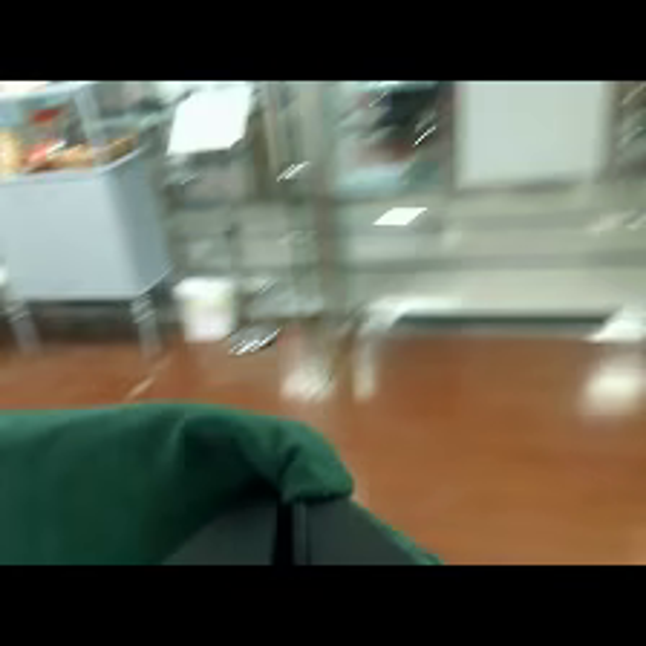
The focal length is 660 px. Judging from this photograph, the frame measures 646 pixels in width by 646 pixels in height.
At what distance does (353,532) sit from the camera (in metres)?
0.146

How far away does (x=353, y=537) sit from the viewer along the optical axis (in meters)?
0.143
